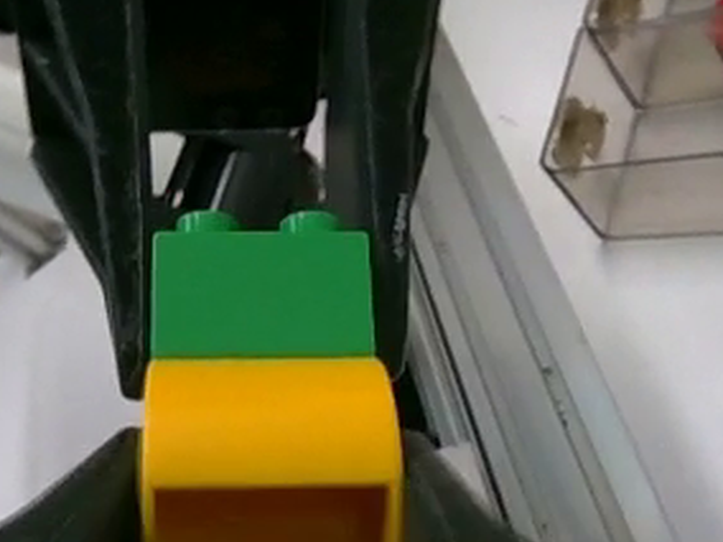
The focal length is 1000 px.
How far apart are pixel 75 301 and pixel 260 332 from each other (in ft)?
2.130

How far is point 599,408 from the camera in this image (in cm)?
44.8

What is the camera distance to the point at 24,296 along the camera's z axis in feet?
2.641

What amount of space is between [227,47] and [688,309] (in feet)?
0.998

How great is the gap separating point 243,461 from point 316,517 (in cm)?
1.2

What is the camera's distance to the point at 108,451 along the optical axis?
4.98 inches

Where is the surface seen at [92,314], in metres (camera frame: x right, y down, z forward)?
(-0.198, 0.032, 0.727)

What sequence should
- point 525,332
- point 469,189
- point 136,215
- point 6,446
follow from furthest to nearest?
point 6,446 → point 469,189 → point 525,332 → point 136,215

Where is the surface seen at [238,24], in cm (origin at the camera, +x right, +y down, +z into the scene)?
(-2.5, -4.8, 19.9)

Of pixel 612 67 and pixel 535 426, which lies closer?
pixel 535 426

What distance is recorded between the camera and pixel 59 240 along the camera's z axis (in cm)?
81.7

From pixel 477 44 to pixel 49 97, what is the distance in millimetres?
479

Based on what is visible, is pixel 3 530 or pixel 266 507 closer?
pixel 3 530

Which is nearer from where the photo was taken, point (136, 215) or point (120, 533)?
point (120, 533)

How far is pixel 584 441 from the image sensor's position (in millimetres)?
446

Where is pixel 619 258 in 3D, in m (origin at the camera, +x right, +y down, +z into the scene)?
(0.122, -0.006, 0.483)

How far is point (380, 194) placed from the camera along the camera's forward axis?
157 millimetres

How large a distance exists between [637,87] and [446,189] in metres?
0.124

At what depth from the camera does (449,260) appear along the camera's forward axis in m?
0.558

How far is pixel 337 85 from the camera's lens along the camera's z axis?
179mm

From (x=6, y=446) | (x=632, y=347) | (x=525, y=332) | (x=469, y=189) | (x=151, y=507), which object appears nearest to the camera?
(x=151, y=507)

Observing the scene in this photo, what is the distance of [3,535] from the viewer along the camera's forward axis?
0.096 m

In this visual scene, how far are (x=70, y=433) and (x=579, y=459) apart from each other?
370 mm
